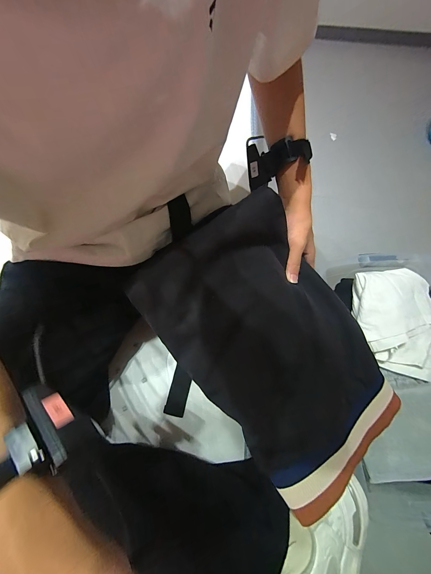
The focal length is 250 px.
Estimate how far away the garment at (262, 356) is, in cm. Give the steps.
Opposite edges: (149, 260), (335, 502)
Real size ≈ 40.2 cm
Apparent size = √((335 − 149)² + (502 − 260)²) = 305 px
Depth = focal length × real size / apparent size = 250 × 40.2 / 305 = 33.0 cm
